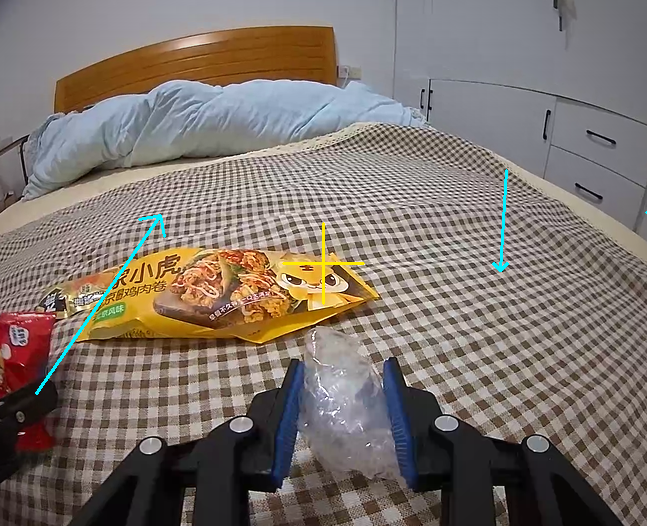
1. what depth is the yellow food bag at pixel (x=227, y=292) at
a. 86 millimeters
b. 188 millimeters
b
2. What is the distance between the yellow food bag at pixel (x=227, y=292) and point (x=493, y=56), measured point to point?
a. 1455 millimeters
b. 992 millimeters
a
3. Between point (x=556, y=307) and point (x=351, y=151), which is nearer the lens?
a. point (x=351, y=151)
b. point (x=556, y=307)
b
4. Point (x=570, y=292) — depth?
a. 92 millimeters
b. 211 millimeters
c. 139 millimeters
b
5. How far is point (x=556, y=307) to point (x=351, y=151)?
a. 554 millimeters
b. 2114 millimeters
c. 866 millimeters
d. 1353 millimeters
a
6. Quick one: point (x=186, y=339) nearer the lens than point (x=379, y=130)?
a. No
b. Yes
b
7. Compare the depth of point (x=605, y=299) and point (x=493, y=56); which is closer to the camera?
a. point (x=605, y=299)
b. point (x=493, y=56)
a
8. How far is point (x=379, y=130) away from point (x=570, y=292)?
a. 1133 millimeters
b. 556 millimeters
b
